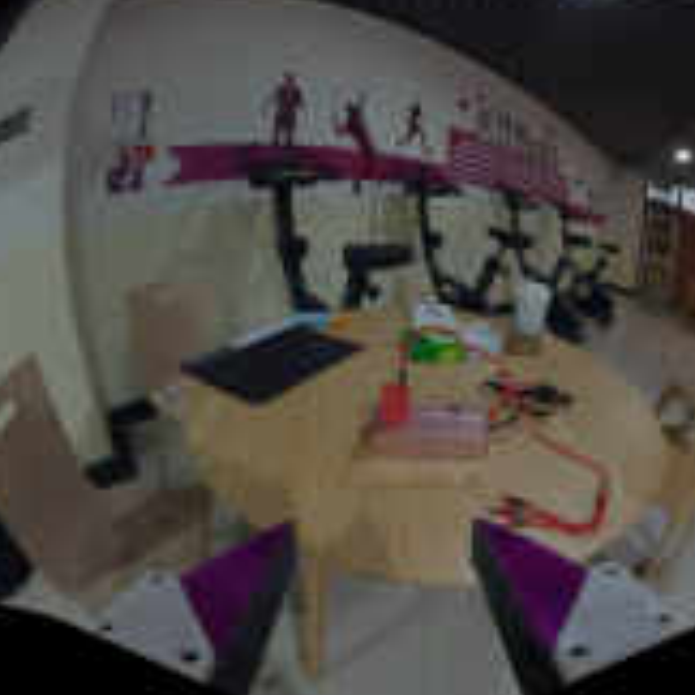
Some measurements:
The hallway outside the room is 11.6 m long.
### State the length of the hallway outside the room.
The hallway outside the room is 11.6 m long.

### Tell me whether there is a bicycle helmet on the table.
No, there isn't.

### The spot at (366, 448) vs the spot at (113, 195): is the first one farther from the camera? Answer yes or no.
no

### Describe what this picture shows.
A gripper faces a round wooden table holding a pink power strip, a red charging cable and a flat black item, with exercise bikes along a decorated wall behind it.

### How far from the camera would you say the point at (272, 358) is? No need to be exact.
0.75 m

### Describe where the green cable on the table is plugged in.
The cable is red, not green, and it runs from a red charger on the pink power strip.

